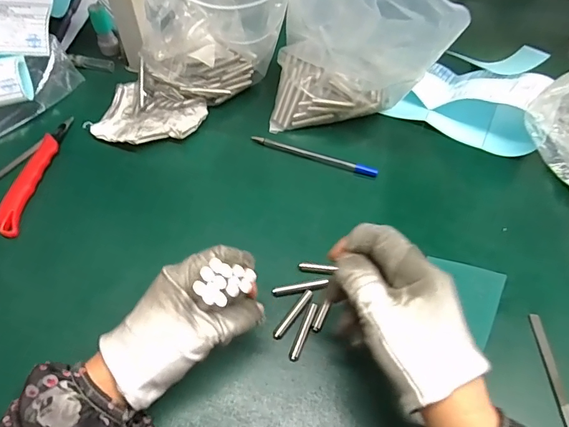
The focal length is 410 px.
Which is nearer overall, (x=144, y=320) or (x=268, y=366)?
(x=144, y=320)

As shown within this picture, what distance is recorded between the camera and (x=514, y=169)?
0.48m

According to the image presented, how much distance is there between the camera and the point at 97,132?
0.45m

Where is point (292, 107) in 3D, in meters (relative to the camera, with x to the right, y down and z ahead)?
(0.009, -0.120, 0.467)

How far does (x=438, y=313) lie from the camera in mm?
224

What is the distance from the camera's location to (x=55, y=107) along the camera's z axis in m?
0.49

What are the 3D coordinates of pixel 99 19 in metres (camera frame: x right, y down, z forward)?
(-0.233, -0.245, 0.517)

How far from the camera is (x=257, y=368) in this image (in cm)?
31.9

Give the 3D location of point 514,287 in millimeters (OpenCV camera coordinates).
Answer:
(205, 66, 365)

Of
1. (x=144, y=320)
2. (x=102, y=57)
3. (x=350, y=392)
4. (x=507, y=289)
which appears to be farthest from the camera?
(x=102, y=57)

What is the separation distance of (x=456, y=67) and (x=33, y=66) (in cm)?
52.7

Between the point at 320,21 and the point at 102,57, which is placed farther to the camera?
the point at 102,57

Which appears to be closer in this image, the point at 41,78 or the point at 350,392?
the point at 350,392

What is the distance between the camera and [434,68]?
21.45 inches

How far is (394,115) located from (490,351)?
0.910 ft

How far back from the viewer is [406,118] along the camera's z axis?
48.6 centimetres

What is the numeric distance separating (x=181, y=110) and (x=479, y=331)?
373 millimetres

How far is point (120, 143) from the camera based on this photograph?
44.1cm

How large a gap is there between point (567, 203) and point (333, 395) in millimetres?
341

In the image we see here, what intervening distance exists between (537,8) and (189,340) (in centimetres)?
84.2

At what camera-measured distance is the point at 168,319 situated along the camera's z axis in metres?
0.26

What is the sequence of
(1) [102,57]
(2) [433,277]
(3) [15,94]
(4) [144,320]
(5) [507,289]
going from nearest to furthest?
(2) [433,277] < (4) [144,320] < (5) [507,289] < (3) [15,94] < (1) [102,57]

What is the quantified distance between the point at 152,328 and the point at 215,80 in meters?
0.32
